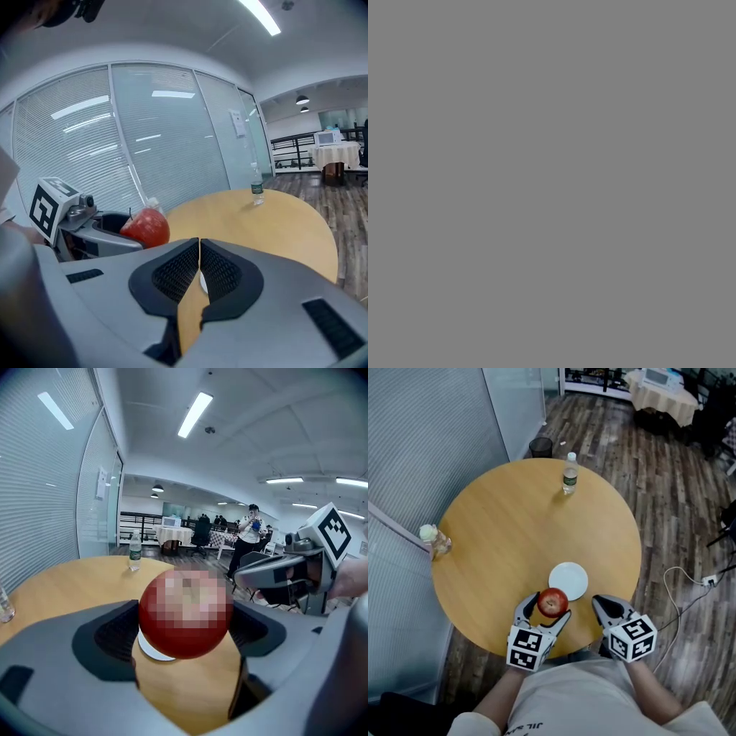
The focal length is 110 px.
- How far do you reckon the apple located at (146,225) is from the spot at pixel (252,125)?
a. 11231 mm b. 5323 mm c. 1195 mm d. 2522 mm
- d
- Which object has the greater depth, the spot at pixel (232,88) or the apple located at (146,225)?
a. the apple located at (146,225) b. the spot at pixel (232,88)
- b
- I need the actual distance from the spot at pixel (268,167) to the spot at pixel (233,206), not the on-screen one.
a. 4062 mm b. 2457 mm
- b
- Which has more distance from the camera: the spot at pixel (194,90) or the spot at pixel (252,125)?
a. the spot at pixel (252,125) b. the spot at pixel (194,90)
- a
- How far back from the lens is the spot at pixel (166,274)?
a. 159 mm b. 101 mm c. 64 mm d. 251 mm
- c
